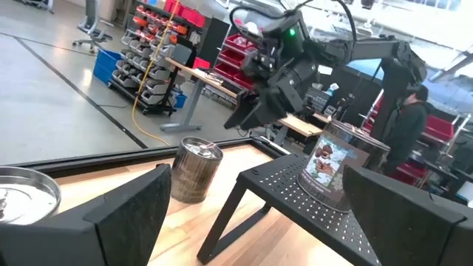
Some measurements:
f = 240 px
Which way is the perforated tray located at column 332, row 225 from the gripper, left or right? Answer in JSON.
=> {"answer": "right"}
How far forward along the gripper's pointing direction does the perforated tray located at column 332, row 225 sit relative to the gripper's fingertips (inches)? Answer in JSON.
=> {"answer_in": 3.7}
